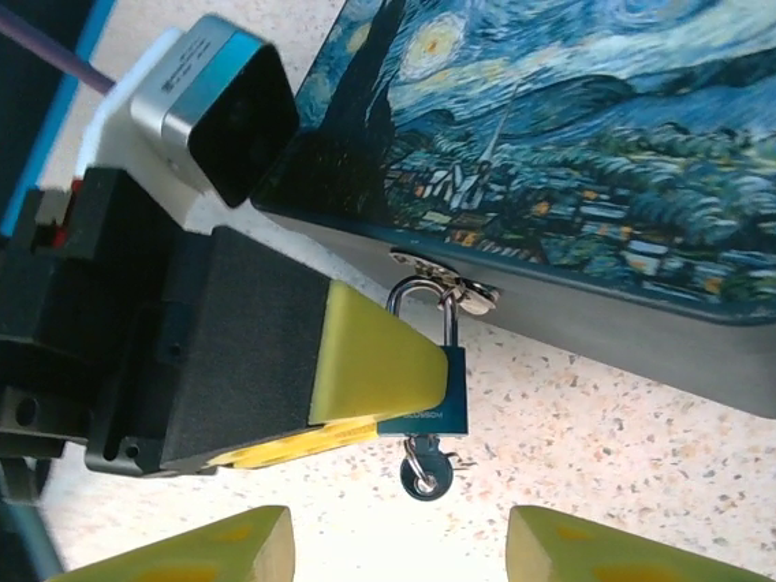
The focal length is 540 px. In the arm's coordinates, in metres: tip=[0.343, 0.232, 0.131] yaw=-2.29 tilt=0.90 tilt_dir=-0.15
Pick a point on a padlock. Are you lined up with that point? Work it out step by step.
Padlock: pixel (456, 394)
Going straight down, the gripper lands at: (590, 502)
Gap right in the picture ≈ -0.011 m
Gap up in the picture ≈ 0.031 m
Picture right, in the arm's axes = (cos(yaw), sin(yaw)) = (cos(-2.29), sin(-2.29)) = (-0.659, -0.752)
Picture up, in the arm's axes = (-sin(yaw), cos(yaw)) = (0.752, -0.659)
Move = gap right · picture right + gap up · picture up = -0.011 · (-0.659, -0.752) + 0.031 · (0.752, -0.659) = (0.031, -0.012) m
Target = tip + move = (0.343, 0.232) + (0.031, -0.012) = (0.374, 0.220) m
Length of the move = √(0.031² + (-0.012)²) = 0.033 m
Lined up (within 0.02 m)? 0.033 ≥ 0.02, so no
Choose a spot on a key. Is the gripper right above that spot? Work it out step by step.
Key: pixel (424, 474)
Going straight down, the gripper lands at: (590, 502)
Gap right in the picture ≈ -0.021 m
Gap up in the picture ≈ 0.011 m
Picture right, in the arm's axes = (cos(yaw), sin(yaw)) = (cos(-2.29), sin(-2.29)) = (-0.659, -0.752)
Picture up, in the arm's axes = (-sin(yaw), cos(yaw)) = (0.752, -0.659)
Move = gap right · picture right + gap up · picture up = -0.021 · (-0.659, -0.752) + 0.011 · (0.752, -0.659) = (0.022, 0.009) m
Target = tip + move = (0.343, 0.232) + (0.022, 0.009) = (0.365, 0.241) m
Length of the move = √(0.022² + 0.009²) = 0.024 m
Lined up (within 0.02 m)? 0.024 ≥ 0.02, so no
